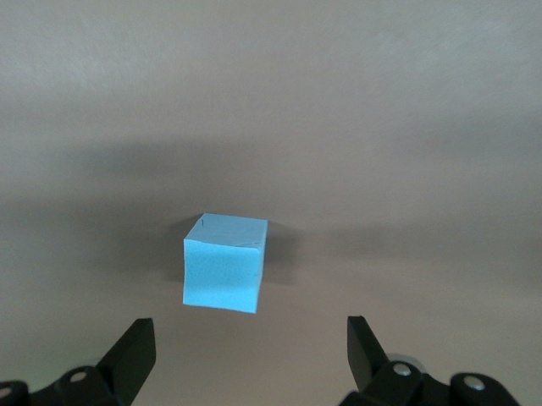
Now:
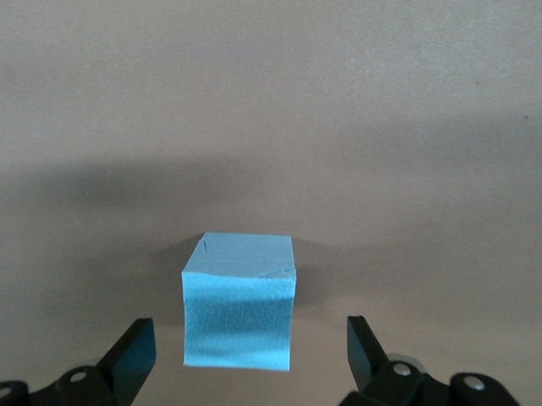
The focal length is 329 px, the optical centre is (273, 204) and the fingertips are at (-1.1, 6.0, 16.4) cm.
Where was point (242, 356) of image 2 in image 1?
[223, 300]
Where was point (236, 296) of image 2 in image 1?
[219, 258]
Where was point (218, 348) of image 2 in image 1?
[207, 293]
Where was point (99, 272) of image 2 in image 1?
[121, 239]
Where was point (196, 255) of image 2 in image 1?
[195, 228]
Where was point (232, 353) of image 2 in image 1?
[216, 297]
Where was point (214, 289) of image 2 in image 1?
[205, 252]
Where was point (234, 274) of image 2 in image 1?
[219, 243]
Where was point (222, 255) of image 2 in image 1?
[213, 230]
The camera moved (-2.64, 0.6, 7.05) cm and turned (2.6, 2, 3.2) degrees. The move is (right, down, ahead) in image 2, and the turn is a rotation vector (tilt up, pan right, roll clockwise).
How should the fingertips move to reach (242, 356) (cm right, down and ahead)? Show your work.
Same point in image 1: (223, 300)
Lens distortion: small
With the camera's turn undone = (223, 300) rotated by (-2.6, -2, -3.2) degrees = (216, 320)
Disparity in y = 320 - 356 = -36 px
Pixels from centre = 320 - 204 = 116 px
Depth = (focal length * move down - pixels from centre * move ahead) / disparity = (329 * 0.6 - 116 * 7.05) / (-36) = (197.4 - 817.8) / (-36) = -620.4 / (-36) = 17.2 cm
Right of the camera = (x - centre x) * depth / focal length = (242 - 273) * 17.2 / 329 = -1.6 cm
Down from the camera = (y - centre y) * depth / focal length = (356 - 204) * 17.2 / 329 = 7.9 cm
Offset = (right, down, depth) - fingertips = (-1.6, 7.9, 17.2) - (-1.1, 6.0, 16.4) = (-0.5, 1.9, 0.8) cm
Between the fingers? no
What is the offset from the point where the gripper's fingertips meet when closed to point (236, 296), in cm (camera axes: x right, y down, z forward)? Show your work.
Same point in image 1: (219, 258)
Lens distortion: small
With the camera's turn undone = (219, 258) rotated by (-2.6, -2, -3.2) degrees = (210, 277)
Disparity in x = 210 - 236 = -26 px
Pixels from centre = 210 - 273 = -63 px
Depth = (focal length * move right - pixels from centre * move ahead) / disparity = (329 * (-2.64) - (-63) * 7.05) / (-26) = (-868.56 - (-444.15)) / (-26) = -424.41 / (-26) = 16.3 cm
Right of the camera = (x - centre x) * depth / focal length = (236 - 273) * 16.3 / 329 = -1.8 cm
Down from the camera = (y - centre y) * depth / focal length = (296 - 204) * 16.3 / 329 = 4.6 cm
Offset = (right, down, depth) - fingertips = (-1.8, 4.6, 16.3) - (-1.1, 6.0, 16.4) = (-0.7, -1.4, -0.1) cm
Between the fingers? maybe
